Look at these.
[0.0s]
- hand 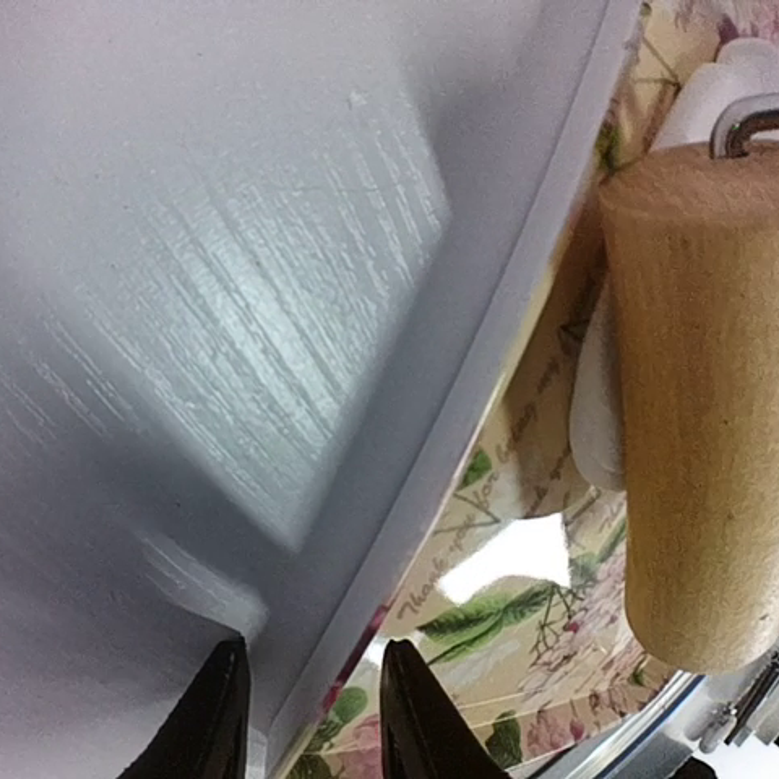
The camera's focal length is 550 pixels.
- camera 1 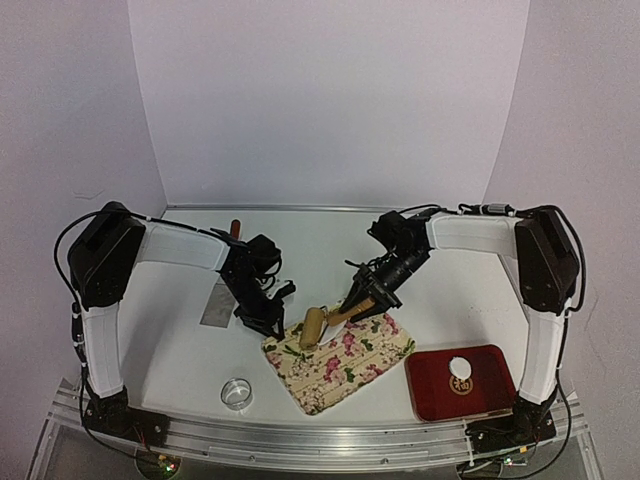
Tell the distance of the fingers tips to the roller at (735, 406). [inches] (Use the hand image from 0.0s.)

3.2 inches away.

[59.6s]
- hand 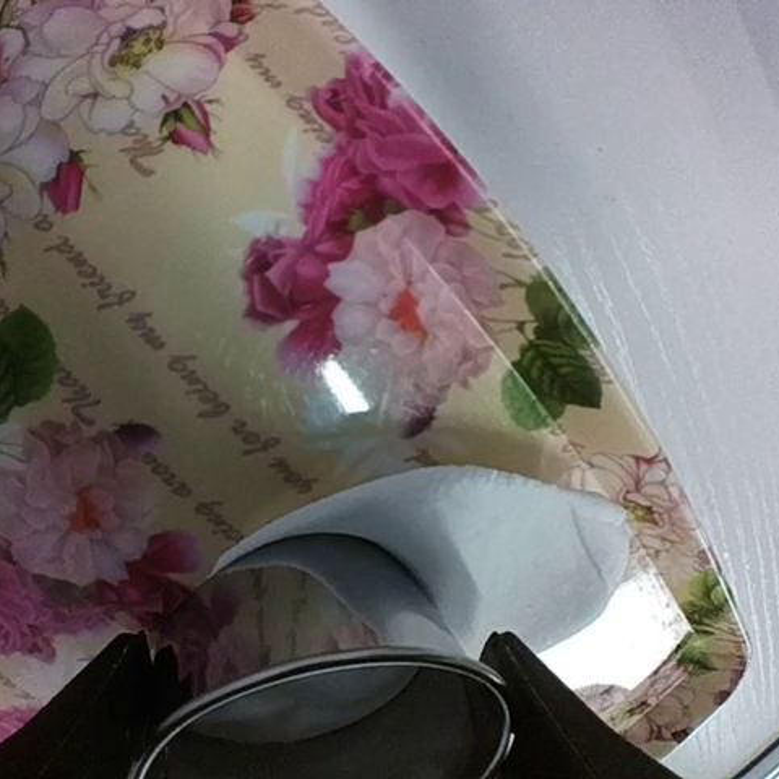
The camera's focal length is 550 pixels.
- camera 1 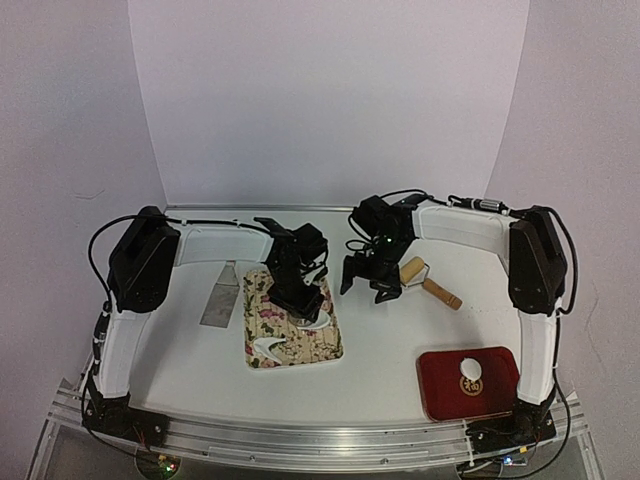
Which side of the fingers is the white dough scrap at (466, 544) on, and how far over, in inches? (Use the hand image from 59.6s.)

I'd say 1.0 inches right.

